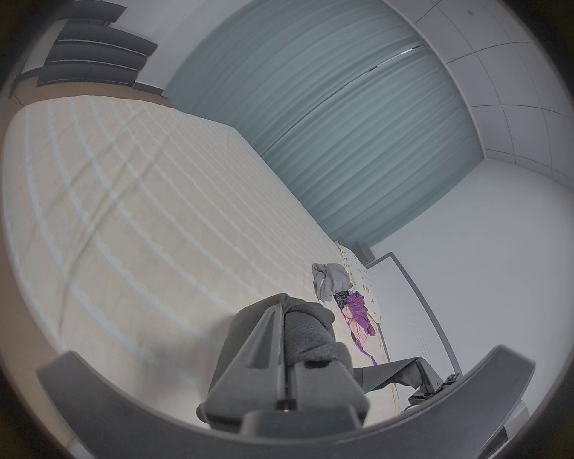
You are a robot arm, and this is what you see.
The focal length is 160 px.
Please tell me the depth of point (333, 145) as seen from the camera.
around 1395 millimetres

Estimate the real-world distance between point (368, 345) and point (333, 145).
around 1659 millimetres

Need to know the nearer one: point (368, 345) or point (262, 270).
point (262, 270)

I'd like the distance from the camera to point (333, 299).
around 714 millimetres

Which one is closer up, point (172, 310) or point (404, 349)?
point (172, 310)

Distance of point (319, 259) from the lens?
around 880 millimetres

